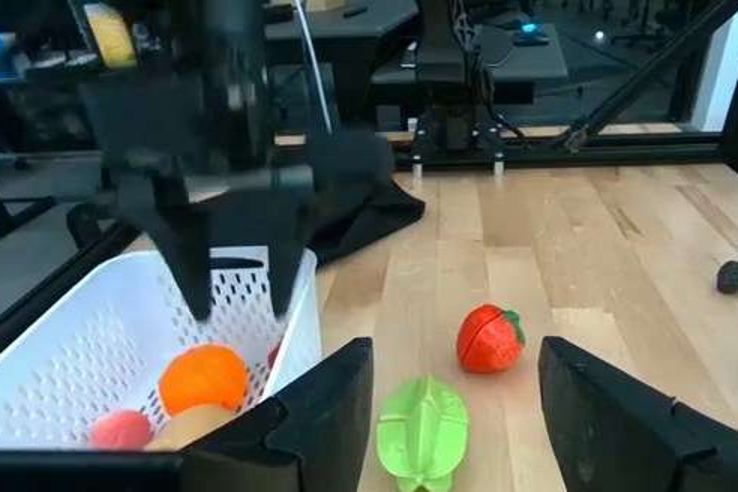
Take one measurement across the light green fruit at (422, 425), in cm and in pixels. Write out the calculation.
Actual size ≈ 6.2 cm
Opposite edges: (422, 378), (422, 488)
Apparent size = 488 − 378 = 110 px
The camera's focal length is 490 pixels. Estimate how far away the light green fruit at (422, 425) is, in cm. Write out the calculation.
Distance from the camera = focal length × actual size / apparent size = 490 × 6.2 / 110 = 27.6 cm
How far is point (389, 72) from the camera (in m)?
0.91
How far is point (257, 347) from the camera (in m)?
0.36
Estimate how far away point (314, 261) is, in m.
0.30
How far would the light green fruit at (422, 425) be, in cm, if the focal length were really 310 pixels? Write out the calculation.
Distance from the camera = focal length × actual size / apparent size = 310 × 6.2 / 110 = 17.5 cm
